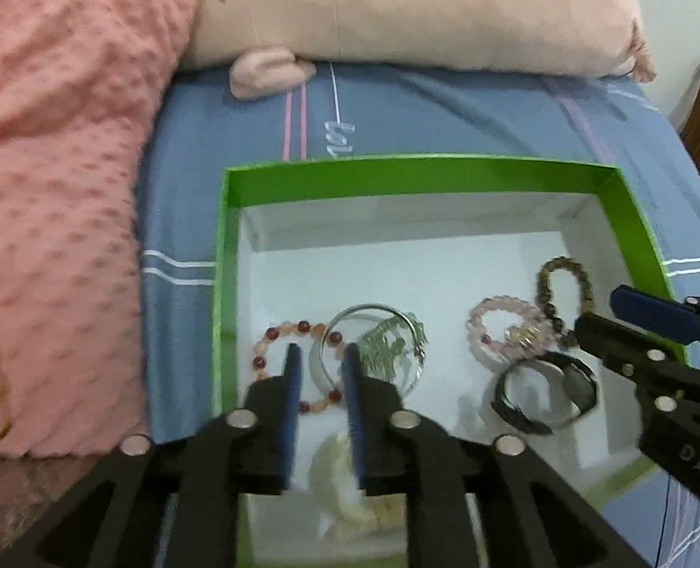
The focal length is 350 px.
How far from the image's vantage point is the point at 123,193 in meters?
0.201

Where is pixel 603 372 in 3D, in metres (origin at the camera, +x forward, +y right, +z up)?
(0.210, 0.199, -0.071)

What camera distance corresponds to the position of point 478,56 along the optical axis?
0.293 metres

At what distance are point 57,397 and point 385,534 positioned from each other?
0.190m

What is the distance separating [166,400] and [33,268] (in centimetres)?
11.4

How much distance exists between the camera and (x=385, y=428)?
80 mm

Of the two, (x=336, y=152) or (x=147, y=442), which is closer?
(x=147, y=442)

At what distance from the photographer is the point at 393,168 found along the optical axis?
18.3 centimetres

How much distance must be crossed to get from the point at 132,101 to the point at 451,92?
302 mm

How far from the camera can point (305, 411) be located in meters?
0.192

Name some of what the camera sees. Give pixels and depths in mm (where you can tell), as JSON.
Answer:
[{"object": "red bead bracelet", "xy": [275, 336]}, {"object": "green-rimmed white box", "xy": [432, 168], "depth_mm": 187}, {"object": "black watch", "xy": [545, 398], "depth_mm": 203}, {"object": "silver bangle", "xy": [376, 347]}, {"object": "pink dotted blanket", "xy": [11, 162]}]

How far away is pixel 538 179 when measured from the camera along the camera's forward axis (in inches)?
7.99

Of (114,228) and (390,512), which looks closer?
(390,512)

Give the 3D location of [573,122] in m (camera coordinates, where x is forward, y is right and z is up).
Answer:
(0.320, 0.276, 0.189)

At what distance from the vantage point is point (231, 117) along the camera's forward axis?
0.925ft

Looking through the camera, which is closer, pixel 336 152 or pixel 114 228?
pixel 114 228

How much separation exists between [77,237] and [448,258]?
0.241 m

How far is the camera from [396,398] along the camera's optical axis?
94mm
